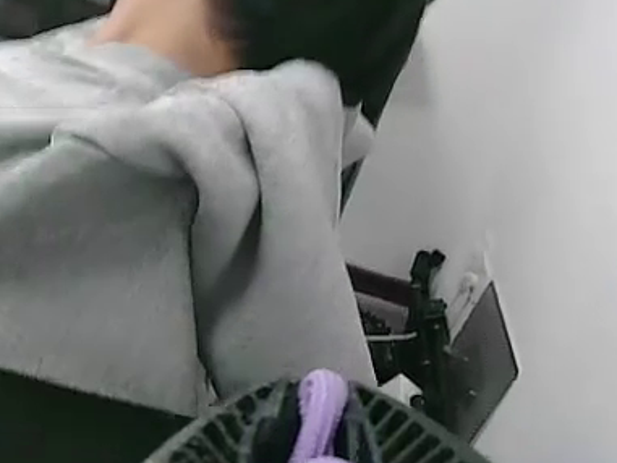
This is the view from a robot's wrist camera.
- Pixel [240, 363] is how far from pixel [570, 193]? Give it in m. Round it.
= 0.69
- How far apart are pixel [575, 298] and pixel [512, 13] in real space, point to point? Give it in m. Round it.
= 0.63
- Pixel [548, 303] from pixel [250, 358], distance? Give it in m. Round it.
= 0.64
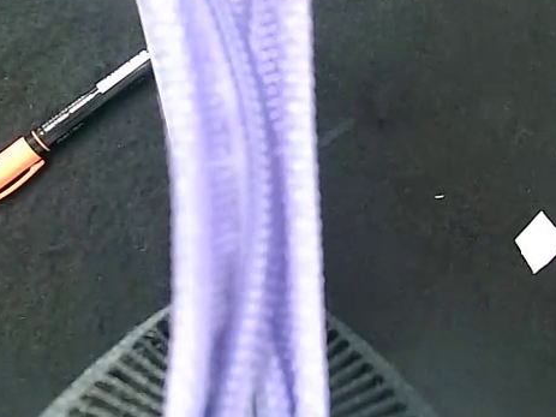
- Pixel [124, 192] is how far from pixel [374, 389]? Give it in m. Round it.
= 0.18
- How far apart are pixel [359, 242] and pixel [308, 350] in real space, point to point? Give it in m. Round it.
= 0.16
- Pixel [58, 89] from pixel [94, 309], distance? Give it in m. Round it.
= 0.10
